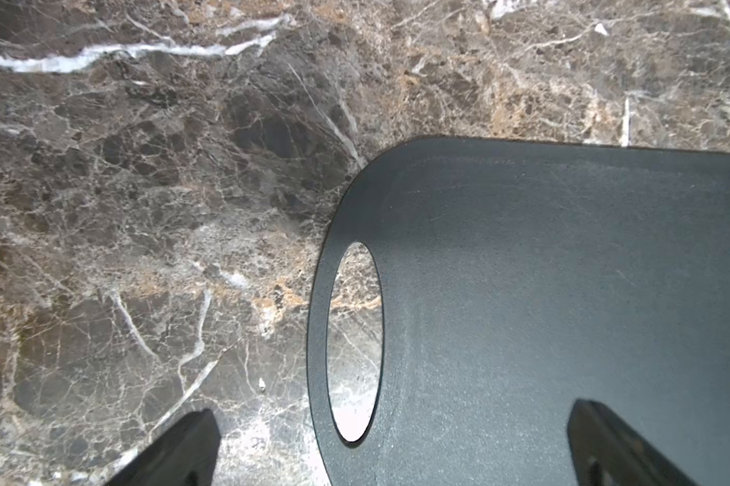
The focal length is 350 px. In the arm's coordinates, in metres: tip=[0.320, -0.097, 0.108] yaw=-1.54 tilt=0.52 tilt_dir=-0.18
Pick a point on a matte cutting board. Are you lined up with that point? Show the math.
Matte cutting board: pixel (596, 328)
Going straight down, the gripper lands at: (361, 332)
Error right in the picture ≈ 0.136 m
Error up in the picture ≈ -0.001 m
Picture right, in the arm's axes = (cos(yaw), sin(yaw)) = (cos(-1.54), sin(-1.54)) = (0.031, -1.000)
Picture up, in the arm's axes = (-sin(yaw), cos(yaw)) = (1.000, 0.031)
Move = error right × picture right + error up × picture up = 0.136 × (0.031, -1.000) + (-0.001) × (1.000, 0.031) = (0.003, -0.136) m
Target = tip + move = (0.320, -0.097) + (0.003, -0.136) = (0.323, -0.233) m
Distance to move = √(0.003² + (-0.136)²) = 0.136 m
Lined up (within 0.02 m)? 0.136 ≥ 0.02, so no
